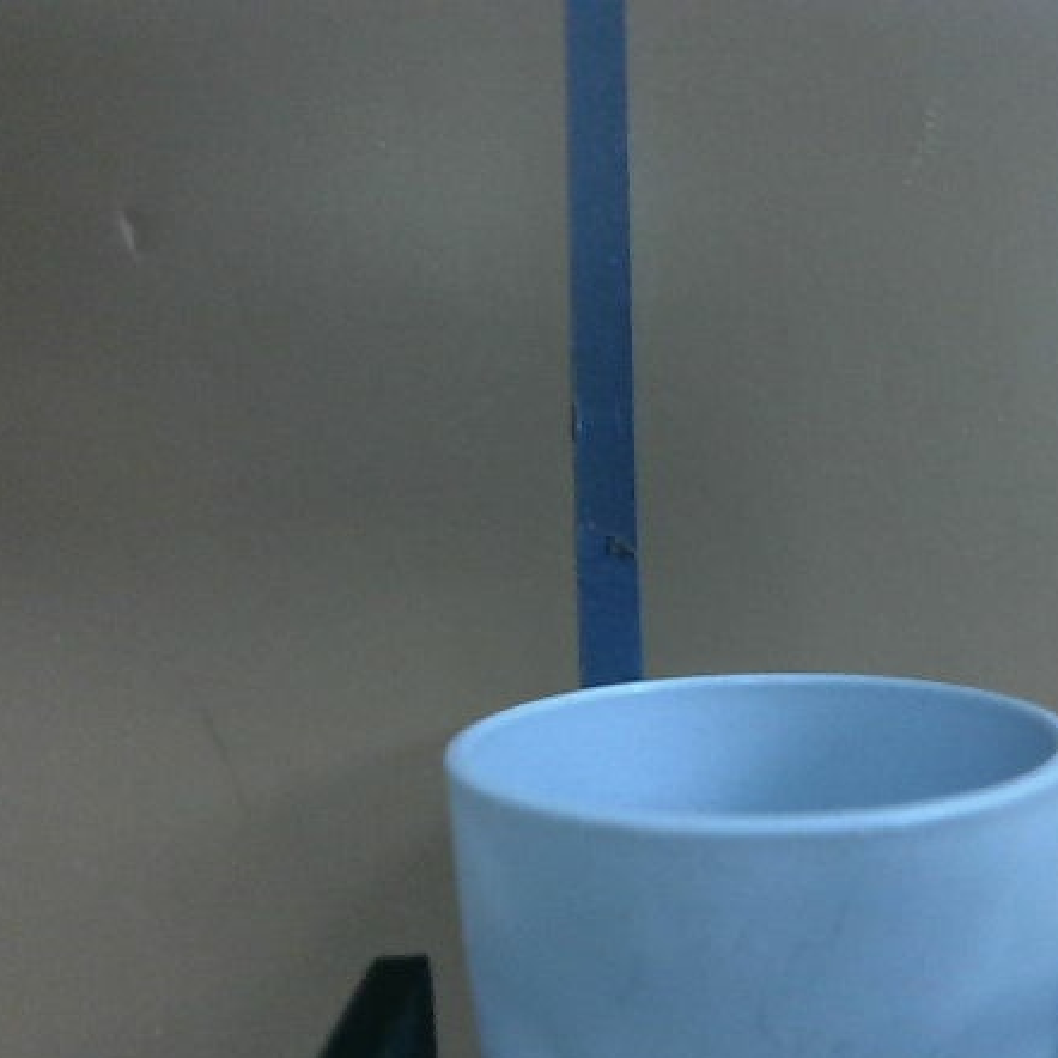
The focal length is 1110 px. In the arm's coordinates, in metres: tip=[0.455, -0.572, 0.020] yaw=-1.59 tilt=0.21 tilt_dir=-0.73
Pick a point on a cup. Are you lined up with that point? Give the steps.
Cup: pixel (764, 903)
Where the gripper would land: (760, 978)
Gap right in the picture: about -0.010 m
Gap up in the picture: about 0.024 m
Picture right, in the arm's axes = (cos(yaw), sin(yaw)) = (cos(-1.59), sin(-1.59)) = (-0.019, -1.000)
Picture up, in the arm's axes = (-sin(yaw), cos(yaw)) = (1.000, -0.019)
Move = gap right * picture right + gap up * picture up = -0.010 * (-0.019, -1.000) + 0.024 * (1.000, -0.019) = (0.024, 0.010) m
New position = tip + move = (0.455, -0.572) + (0.024, 0.010) = (0.479, -0.562) m
Distance to move = sqrt(0.024^2 + 0.010^2) = 0.026 m
Lined up (within 0.02 m)? 0.026 >= 0.02, so no
